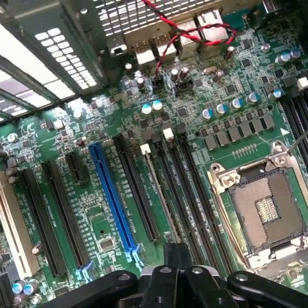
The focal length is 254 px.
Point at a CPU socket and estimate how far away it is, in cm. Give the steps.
Position in the image: (266, 209)
Edges: (248, 163), (290, 267)
Span in pixels = sqrt((290 - 248)^2 + (267 - 163)^2) = 112 px
Physical span: about 8.9 cm
Distance from the camera = focal length * physical span / span in pixels = 254 * 8.9 / 112 = 20.2 cm
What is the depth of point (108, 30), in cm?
17.2
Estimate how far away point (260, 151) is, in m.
0.21
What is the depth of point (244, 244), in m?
0.21
